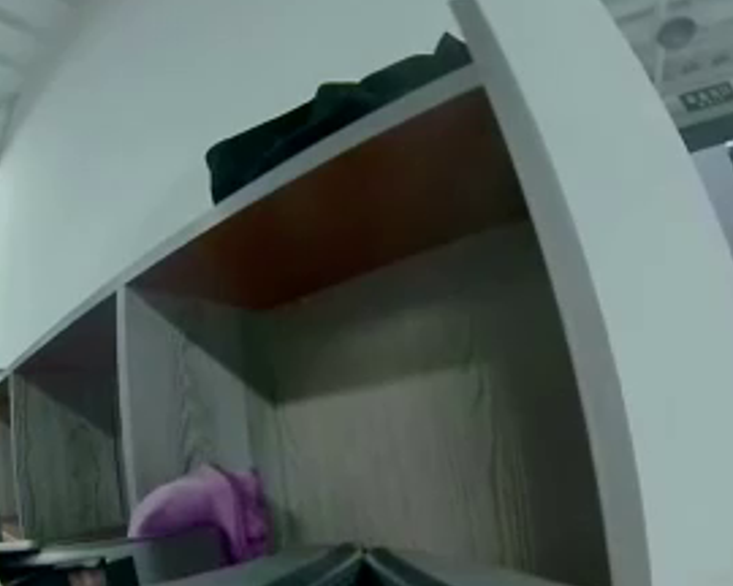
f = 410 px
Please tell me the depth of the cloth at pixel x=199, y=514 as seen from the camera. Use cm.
approximately 18.2 centimeters
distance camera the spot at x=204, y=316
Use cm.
approximately 30.7 centimeters
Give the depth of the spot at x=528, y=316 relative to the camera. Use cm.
approximately 25.0 centimeters
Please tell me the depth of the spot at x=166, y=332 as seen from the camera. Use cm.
approximately 27.2 centimeters
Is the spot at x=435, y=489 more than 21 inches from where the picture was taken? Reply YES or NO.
NO
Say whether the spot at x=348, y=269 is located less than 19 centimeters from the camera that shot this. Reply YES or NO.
NO
